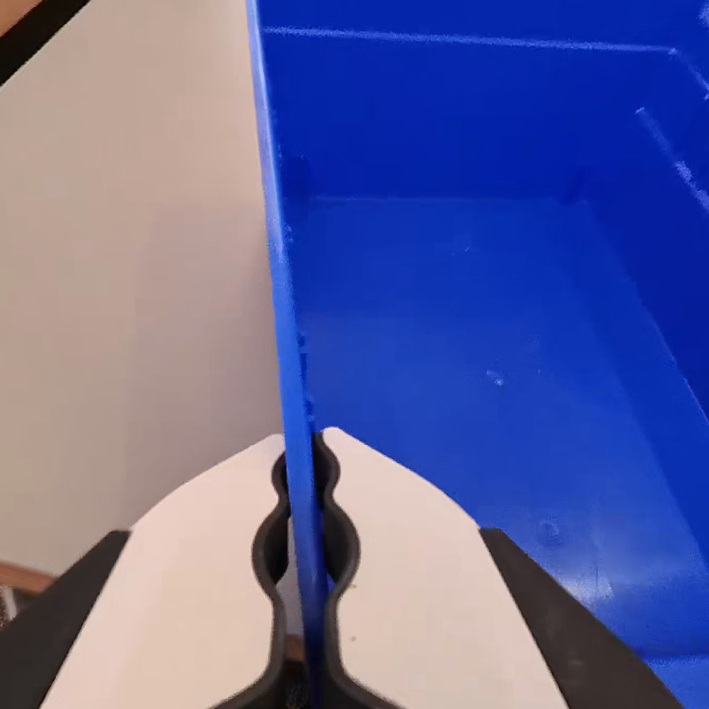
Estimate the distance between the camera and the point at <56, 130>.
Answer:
Maybe 35.5 centimeters.
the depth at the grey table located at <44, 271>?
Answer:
27.7 centimeters, roughly.
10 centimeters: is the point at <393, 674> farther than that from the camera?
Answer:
no
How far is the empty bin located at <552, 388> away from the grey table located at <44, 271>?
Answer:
24.3 centimeters or so.
